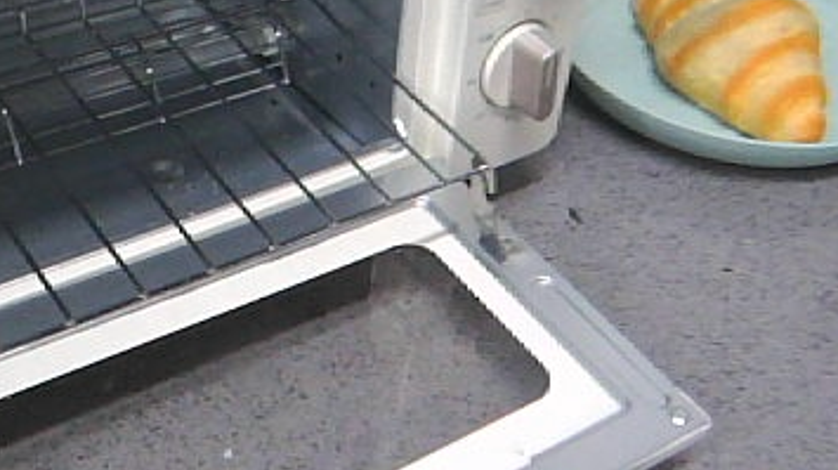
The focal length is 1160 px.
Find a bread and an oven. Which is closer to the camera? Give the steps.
Bread: pixel (737, 46), depth: about 56.5 cm
Oven: pixel (102, 112), depth: about 47.7 cm
Depths: 47.7 < 56.5
Closer to the camera: oven
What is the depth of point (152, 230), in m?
0.417
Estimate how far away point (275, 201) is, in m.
0.434
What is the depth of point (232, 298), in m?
0.409
